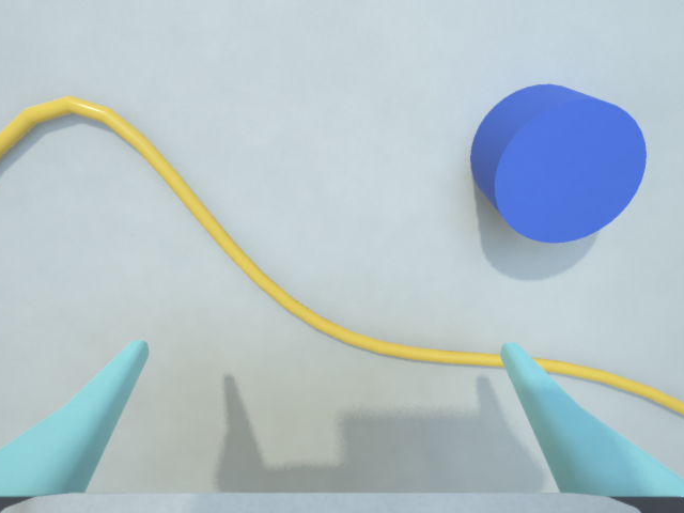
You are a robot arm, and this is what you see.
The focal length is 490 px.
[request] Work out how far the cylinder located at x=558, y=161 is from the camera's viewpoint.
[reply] 12.2 cm.
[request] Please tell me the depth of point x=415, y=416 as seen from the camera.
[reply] Looks like 19.4 cm.
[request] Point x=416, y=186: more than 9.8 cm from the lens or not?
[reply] yes
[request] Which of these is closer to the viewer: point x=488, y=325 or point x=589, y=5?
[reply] The closer one is point x=589, y=5.
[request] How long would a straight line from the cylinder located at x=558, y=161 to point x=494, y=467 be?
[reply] 14.3 cm
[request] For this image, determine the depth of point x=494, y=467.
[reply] Estimated at 20.8 cm.
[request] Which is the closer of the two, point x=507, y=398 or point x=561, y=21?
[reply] point x=561, y=21
